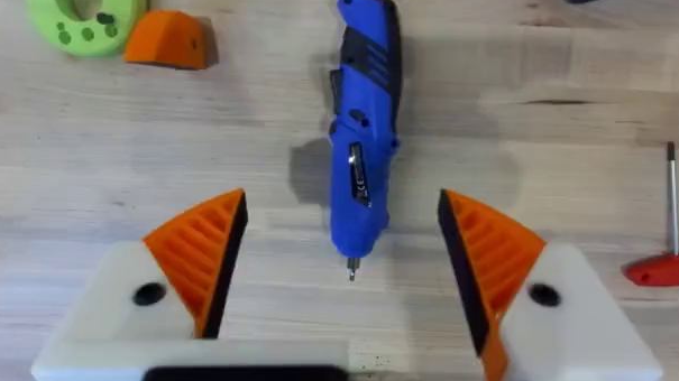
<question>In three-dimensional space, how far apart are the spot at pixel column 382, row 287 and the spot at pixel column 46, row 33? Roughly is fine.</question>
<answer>~35 centimetres</answer>
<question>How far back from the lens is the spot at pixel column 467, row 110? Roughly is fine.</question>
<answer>~34 centimetres</answer>
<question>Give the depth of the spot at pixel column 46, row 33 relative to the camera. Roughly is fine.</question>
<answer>~32 centimetres</answer>
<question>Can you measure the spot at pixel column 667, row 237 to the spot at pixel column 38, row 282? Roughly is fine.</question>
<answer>~58 centimetres</answer>
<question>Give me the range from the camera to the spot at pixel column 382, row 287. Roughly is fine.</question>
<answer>~38 centimetres</answer>
